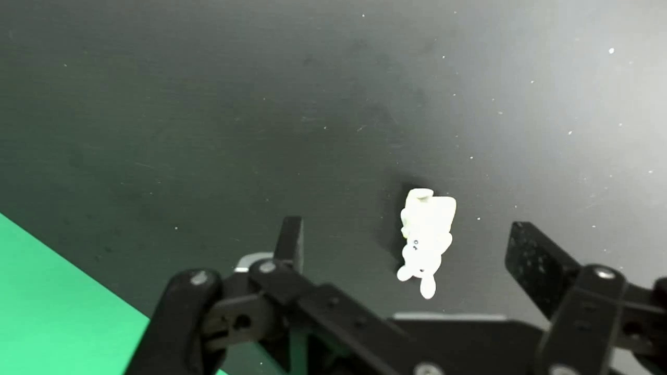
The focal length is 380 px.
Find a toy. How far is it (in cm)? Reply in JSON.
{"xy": [428, 234], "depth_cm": 31.6}
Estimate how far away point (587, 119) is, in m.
0.286
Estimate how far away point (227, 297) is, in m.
0.110
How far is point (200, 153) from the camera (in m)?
0.343
